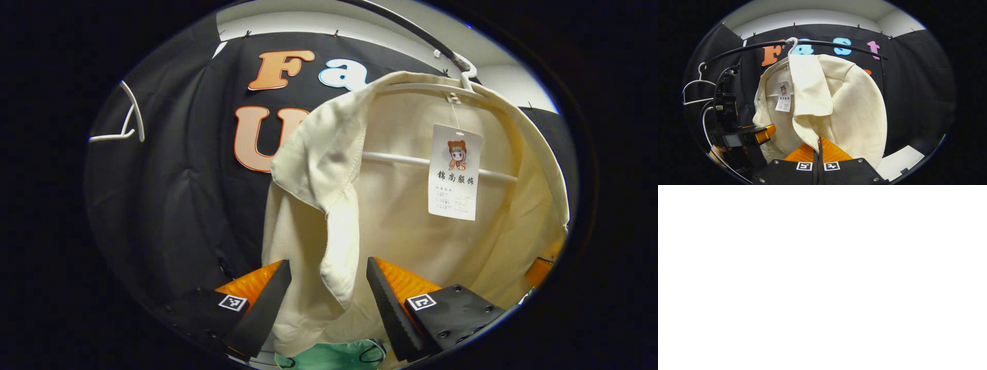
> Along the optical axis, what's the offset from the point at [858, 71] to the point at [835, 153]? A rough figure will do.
-69 mm
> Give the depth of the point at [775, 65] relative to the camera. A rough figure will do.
252 mm
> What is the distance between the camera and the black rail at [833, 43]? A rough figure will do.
278 mm
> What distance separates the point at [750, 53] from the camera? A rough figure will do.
754 mm
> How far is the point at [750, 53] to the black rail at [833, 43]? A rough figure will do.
1084 mm
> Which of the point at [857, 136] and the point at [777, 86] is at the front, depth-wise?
the point at [857, 136]
